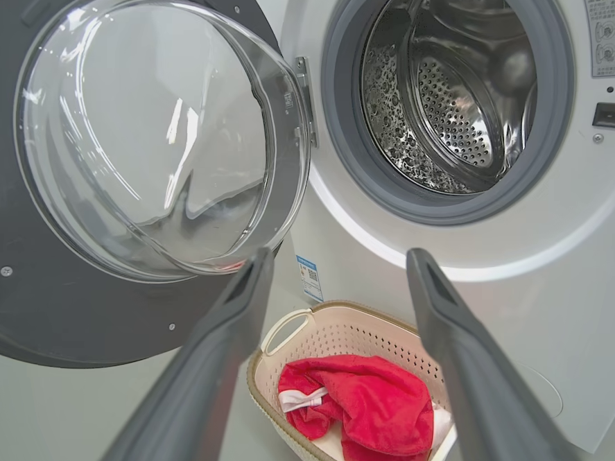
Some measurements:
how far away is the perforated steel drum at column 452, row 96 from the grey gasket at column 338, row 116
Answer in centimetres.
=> 34.4cm
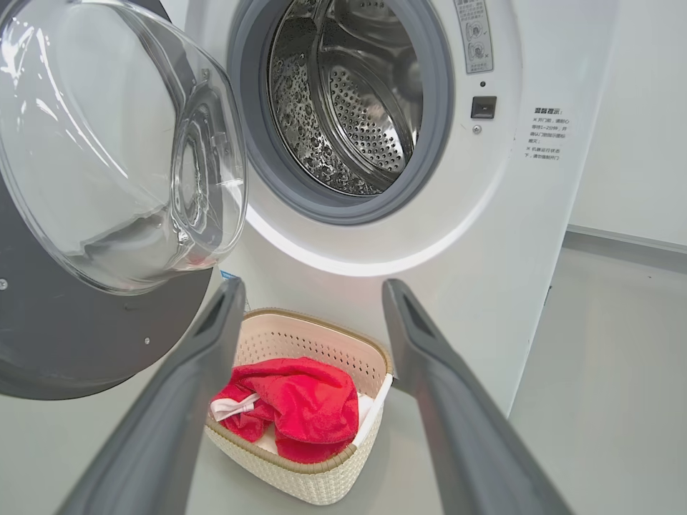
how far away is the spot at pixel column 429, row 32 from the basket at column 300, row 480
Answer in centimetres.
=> 50.4cm
